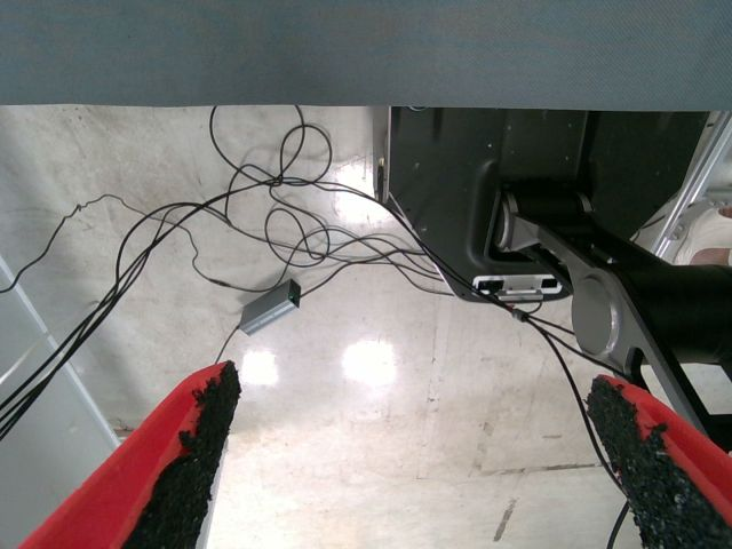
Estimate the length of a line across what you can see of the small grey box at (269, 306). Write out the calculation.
True size ≈ 23.1 cm
Opposite edges: (238, 325), (300, 288)
Size in the image = √((300 − 238)² + (325 − 288)²) = 72 px
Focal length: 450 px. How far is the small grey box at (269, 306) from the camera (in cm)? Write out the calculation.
Depth = focal length × true size ÷ size in the image = 450 × 23.1 ÷ 72 = 144.4 cm
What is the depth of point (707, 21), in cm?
19.3
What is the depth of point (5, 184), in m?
1.173
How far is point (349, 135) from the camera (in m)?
1.136
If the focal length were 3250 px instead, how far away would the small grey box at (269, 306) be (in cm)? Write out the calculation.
Depth = focal length × true size ÷ size in the image = 3250 × 23.1 ÷ 72 = 1042.7 cm
